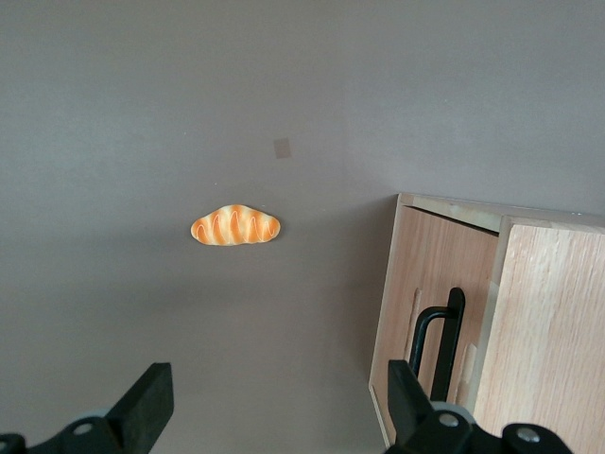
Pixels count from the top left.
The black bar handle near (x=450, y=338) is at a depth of 340 millimeters.
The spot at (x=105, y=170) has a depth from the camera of 579 millimeters.
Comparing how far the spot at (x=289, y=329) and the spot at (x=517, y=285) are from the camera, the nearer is the spot at (x=517, y=285).
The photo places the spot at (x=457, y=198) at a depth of 587 millimeters.
